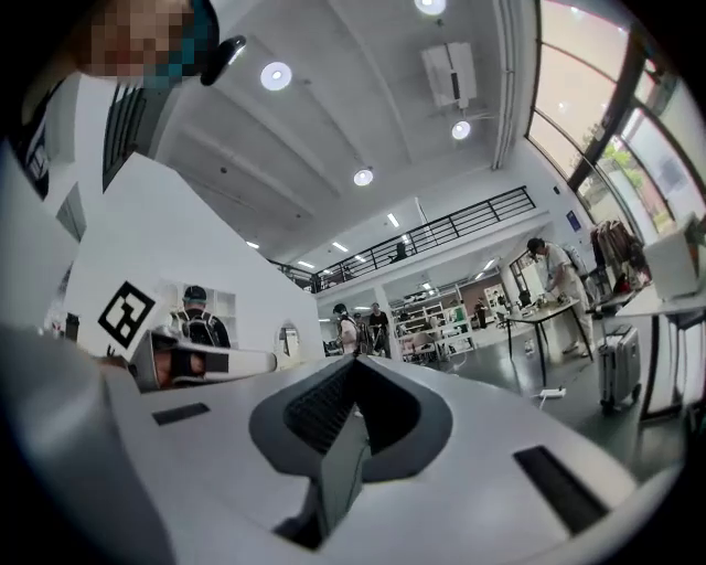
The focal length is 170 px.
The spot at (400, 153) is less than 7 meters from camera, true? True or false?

True

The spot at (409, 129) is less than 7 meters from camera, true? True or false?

True

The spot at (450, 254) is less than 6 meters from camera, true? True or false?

True

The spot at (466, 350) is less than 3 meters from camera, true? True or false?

False

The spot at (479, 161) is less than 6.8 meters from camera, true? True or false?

True

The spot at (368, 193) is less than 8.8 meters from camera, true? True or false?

True

